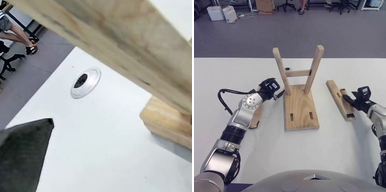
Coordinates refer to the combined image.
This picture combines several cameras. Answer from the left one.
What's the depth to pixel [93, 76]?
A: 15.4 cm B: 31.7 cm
B
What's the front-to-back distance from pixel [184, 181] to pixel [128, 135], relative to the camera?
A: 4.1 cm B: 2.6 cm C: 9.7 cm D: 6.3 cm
D
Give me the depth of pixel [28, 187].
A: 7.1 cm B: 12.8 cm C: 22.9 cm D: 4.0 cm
A
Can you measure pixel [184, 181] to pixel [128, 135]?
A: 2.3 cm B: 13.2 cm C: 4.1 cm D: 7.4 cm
D
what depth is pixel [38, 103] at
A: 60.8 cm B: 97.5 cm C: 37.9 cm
C
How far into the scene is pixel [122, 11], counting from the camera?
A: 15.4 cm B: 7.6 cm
B
